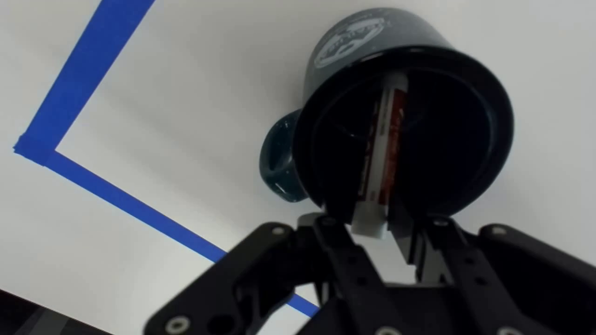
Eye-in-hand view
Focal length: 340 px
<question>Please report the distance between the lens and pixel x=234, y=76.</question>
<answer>23.8 centimeters.</answer>
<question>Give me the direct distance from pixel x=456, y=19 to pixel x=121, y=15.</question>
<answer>20.9 centimeters.</answer>
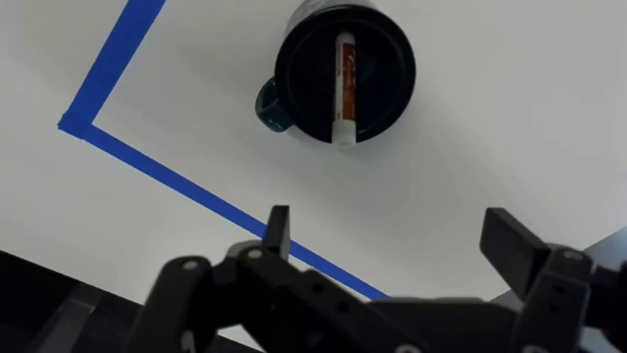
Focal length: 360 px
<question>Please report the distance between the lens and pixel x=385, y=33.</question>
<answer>23.6 centimeters.</answer>
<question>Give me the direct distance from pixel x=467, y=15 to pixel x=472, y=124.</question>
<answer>11.3 centimeters.</answer>
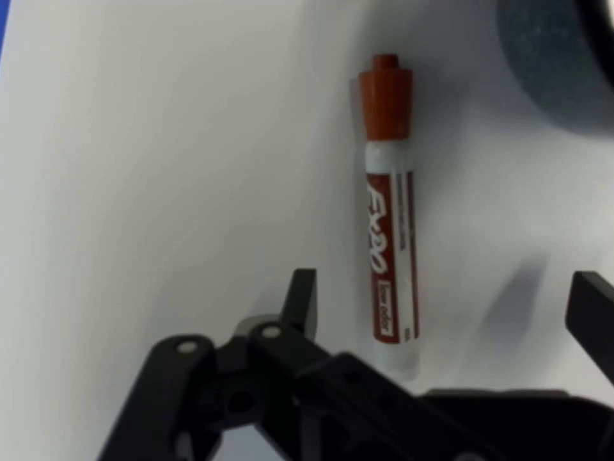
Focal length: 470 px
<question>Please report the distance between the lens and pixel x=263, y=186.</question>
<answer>18.4 centimeters.</answer>
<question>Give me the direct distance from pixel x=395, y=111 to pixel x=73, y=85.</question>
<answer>12.4 centimeters.</answer>
